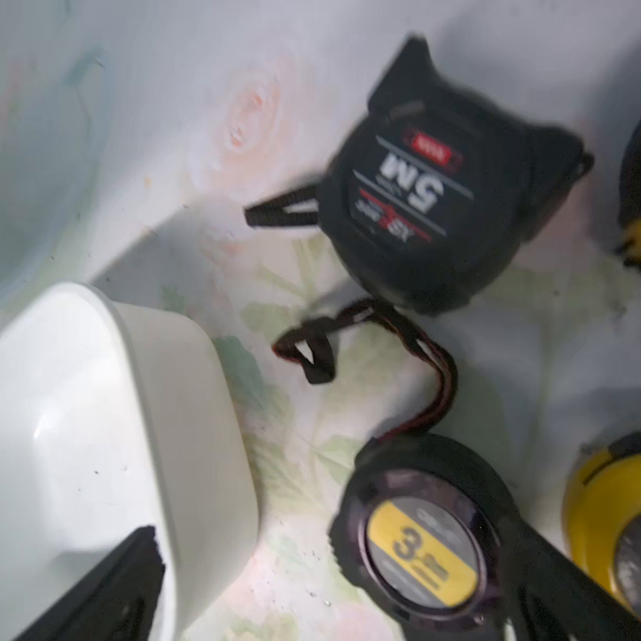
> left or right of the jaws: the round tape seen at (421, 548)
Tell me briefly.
My answer: right.
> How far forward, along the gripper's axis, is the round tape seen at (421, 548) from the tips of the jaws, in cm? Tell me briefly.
0.7 centimetres forward.
